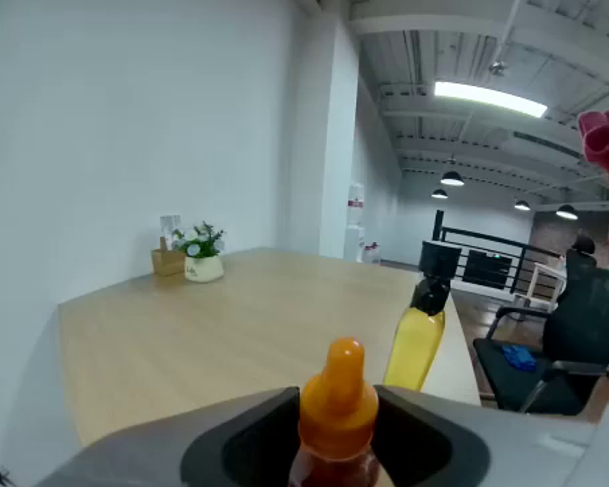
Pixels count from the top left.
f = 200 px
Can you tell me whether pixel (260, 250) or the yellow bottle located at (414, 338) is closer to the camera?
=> the yellow bottle located at (414, 338)
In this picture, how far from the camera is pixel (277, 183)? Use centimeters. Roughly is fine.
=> 129 cm
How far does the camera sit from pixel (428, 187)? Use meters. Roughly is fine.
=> 4.60 m
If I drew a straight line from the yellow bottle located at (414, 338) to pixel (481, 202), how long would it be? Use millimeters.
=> 5801 mm
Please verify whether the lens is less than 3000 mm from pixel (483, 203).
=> no
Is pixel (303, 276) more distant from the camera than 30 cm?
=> yes
